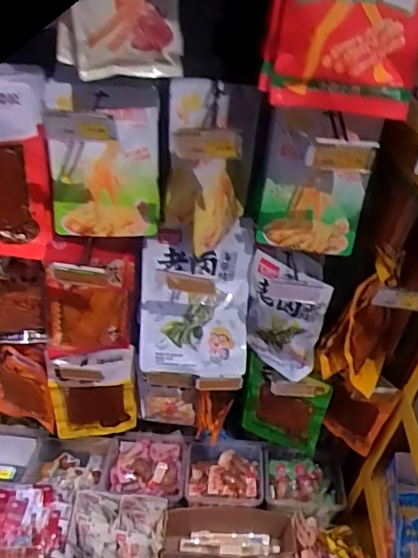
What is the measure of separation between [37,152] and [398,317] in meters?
0.758

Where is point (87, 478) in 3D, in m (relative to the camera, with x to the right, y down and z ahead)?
(-0.326, 0.533, 1.384)

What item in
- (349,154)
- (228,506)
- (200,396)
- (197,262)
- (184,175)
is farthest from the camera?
(228,506)

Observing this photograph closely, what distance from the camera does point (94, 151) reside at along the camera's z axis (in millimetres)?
848

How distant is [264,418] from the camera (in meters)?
1.200

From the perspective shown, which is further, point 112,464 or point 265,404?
point 112,464

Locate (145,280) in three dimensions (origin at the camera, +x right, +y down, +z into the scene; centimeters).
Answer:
(-12.1, 0.4, 100.2)

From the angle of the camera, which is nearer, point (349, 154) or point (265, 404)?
point (349, 154)

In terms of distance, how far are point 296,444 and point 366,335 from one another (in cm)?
33.9

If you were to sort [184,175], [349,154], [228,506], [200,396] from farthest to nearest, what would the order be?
1. [228,506]
2. [200,396]
3. [184,175]
4. [349,154]

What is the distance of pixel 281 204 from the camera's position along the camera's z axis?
2.947 feet

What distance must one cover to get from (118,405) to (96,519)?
27.1 centimetres

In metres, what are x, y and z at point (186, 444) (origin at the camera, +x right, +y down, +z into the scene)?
(-0.060, 0.443, 1.379)

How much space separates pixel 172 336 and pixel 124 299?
0.129 meters

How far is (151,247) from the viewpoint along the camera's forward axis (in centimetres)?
99.5

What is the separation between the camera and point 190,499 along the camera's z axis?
4.178ft

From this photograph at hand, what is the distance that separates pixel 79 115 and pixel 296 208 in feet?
1.272

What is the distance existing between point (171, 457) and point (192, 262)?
0.639m

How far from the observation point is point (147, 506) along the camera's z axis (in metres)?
1.218

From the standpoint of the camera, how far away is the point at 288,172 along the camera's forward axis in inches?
35.04

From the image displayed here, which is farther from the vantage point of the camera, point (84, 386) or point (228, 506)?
point (228, 506)

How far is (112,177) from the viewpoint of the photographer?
2.873ft

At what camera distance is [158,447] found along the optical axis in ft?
4.525
